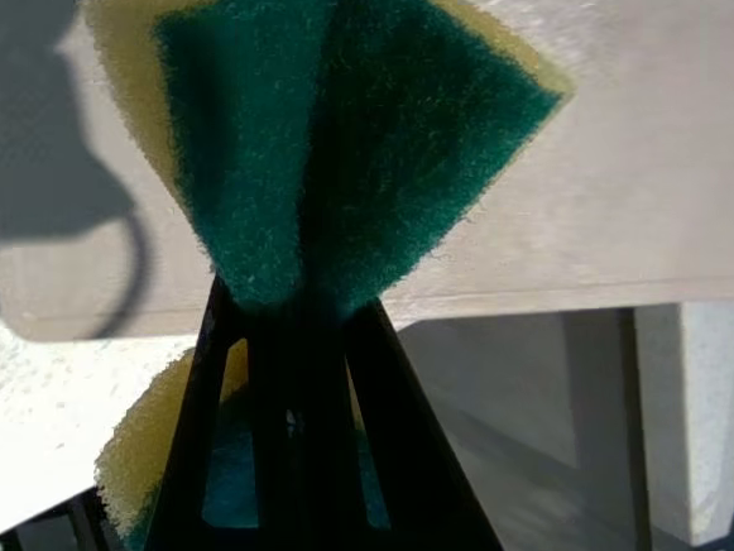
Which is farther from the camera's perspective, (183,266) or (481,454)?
(481,454)

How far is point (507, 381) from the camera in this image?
0.841 meters

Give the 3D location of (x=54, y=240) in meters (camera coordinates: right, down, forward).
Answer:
(-0.098, -0.011, 0.248)

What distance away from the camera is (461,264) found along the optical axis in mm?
296

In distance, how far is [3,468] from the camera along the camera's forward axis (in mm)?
348

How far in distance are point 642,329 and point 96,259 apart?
487 mm

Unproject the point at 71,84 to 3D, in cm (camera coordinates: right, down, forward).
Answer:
(-8.7, -5.7, 23.4)

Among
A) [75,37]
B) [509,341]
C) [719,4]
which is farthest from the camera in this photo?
[509,341]

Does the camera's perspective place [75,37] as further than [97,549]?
No

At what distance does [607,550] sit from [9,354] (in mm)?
636

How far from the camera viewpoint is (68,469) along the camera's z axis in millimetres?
367

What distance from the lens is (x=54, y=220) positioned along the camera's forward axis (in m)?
0.246

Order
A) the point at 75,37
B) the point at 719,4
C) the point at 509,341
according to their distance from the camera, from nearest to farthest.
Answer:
1. the point at 75,37
2. the point at 719,4
3. the point at 509,341

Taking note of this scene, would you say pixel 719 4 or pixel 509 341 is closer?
pixel 719 4

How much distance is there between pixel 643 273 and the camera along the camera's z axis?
31.9 centimetres

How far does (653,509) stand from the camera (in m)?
0.707

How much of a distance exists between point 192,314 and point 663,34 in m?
0.179

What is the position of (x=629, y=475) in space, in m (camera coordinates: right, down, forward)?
(0.214, 0.168, 0.729)

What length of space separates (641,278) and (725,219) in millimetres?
37

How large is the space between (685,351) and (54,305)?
49.2 centimetres

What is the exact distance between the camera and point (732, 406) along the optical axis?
2.182 ft

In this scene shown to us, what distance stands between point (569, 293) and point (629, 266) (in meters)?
0.024

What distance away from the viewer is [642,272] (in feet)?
1.043
